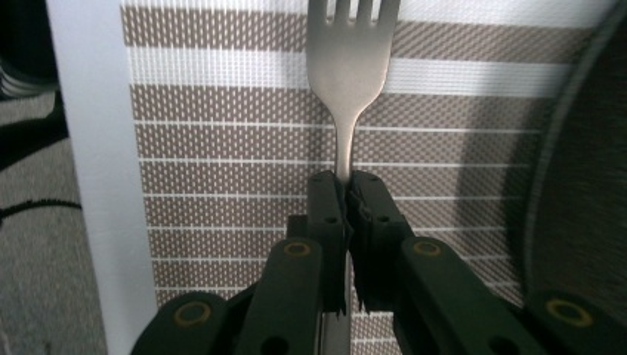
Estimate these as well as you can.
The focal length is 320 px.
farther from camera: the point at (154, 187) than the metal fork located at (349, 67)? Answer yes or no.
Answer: Yes
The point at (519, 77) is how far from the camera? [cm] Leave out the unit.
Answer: 11
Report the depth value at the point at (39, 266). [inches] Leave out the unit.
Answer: 30
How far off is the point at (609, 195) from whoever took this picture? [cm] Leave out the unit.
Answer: 11
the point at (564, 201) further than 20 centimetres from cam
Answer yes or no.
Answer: No
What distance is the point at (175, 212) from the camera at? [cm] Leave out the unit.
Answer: 12
